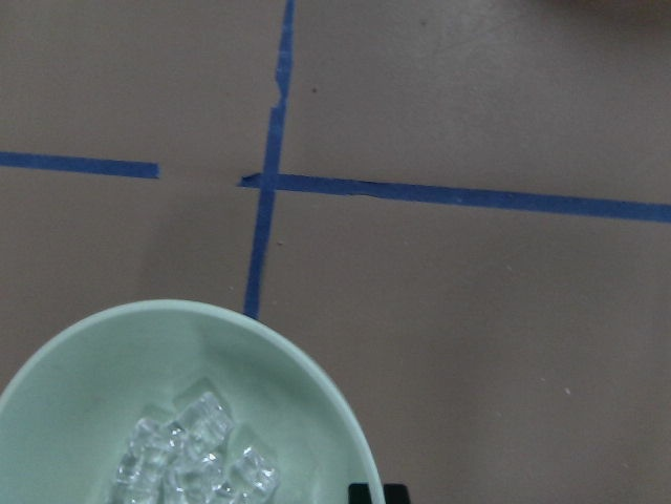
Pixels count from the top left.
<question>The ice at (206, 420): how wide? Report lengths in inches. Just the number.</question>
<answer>0.7</answer>
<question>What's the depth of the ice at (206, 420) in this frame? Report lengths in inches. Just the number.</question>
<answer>7.9</answer>
